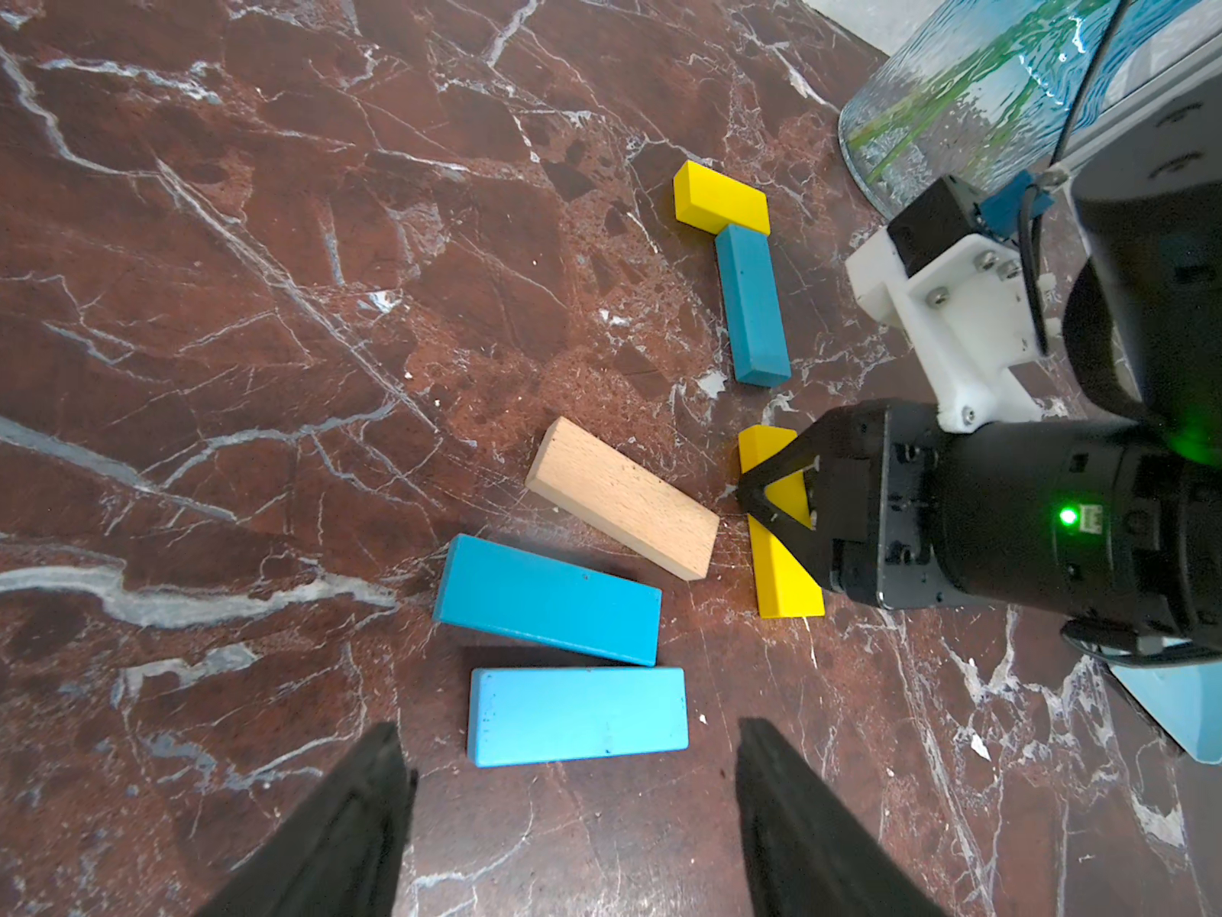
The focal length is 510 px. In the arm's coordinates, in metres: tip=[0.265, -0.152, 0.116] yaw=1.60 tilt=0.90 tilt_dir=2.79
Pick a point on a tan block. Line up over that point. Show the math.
Tan block: pixel (622, 497)
Going straight down, the gripper lands at: (445, 702)
Error right in the image: about 0.067 m
Error up in the image: about 0.075 m
Image right, in the arm's axes = (cos(yaw), sin(yaw)) = (cos(1.60), sin(1.60)) = (-0.029, 1.000)
Image up, in the arm's axes = (-sin(yaw), cos(yaw)) = (-1.000, -0.029)
Move = error right * image right + error up * image up = 0.067 * (-0.029, 1.000) + 0.075 * (-1.000, -0.029) = (-0.077, 0.065) m
Goal = tip + move = (0.265, -0.152) + (-0.077, 0.065) = (0.188, -0.087) m
Distance to move = sqrt((-0.077)^2 + 0.065^2) = 0.101 m
Already lined up (within 0.02 m)? 0.101 >= 0.02, so no
